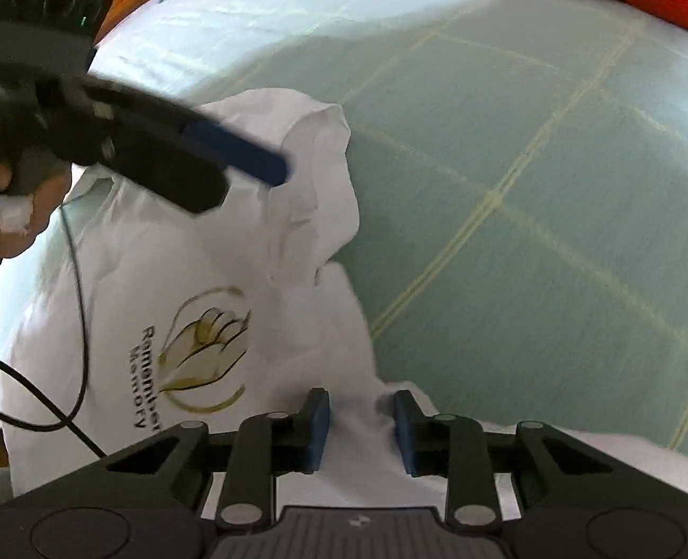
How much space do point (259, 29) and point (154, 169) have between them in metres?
0.42

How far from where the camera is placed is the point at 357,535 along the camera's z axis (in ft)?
0.17

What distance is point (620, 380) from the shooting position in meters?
0.14

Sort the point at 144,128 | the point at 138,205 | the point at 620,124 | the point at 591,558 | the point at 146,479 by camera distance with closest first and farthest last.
the point at 591,558 → the point at 146,479 → the point at 144,128 → the point at 620,124 → the point at 138,205

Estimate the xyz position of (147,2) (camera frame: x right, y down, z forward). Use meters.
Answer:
(-0.673, -0.953, 0.984)

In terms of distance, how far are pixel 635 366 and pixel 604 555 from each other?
139mm

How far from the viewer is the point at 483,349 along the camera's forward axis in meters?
0.17

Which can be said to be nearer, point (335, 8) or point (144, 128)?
point (144, 128)

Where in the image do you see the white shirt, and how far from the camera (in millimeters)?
[171, 283], 232 millimeters

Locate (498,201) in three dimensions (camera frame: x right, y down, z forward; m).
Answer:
(0.083, -0.043, 0.202)

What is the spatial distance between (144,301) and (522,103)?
29.2 cm

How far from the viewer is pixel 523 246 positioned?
0.611 feet

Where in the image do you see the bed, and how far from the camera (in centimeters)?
(558, 198), 19.3 centimeters

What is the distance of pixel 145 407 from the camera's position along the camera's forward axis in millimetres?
199

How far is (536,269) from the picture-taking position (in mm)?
179

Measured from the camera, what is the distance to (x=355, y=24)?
14.54 inches

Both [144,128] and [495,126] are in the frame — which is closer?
[144,128]

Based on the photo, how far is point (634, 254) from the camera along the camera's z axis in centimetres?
16.6

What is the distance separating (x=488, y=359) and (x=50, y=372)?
352 mm
